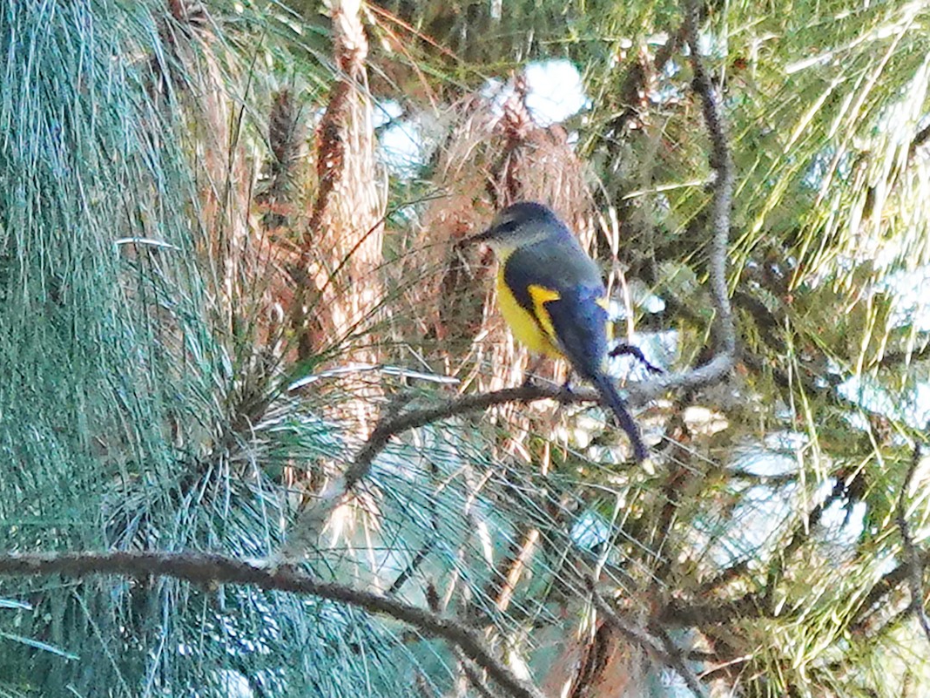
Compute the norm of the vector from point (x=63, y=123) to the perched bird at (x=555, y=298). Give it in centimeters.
About 31.4 cm.
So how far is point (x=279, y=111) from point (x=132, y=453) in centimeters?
About 23.6 cm.
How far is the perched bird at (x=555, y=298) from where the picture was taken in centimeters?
About 106.8 cm.
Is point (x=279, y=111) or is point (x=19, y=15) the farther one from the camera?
Point (x=279, y=111).
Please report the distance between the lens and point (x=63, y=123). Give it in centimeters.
About 88.2 cm.
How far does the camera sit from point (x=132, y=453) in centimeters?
About 92.2 cm.
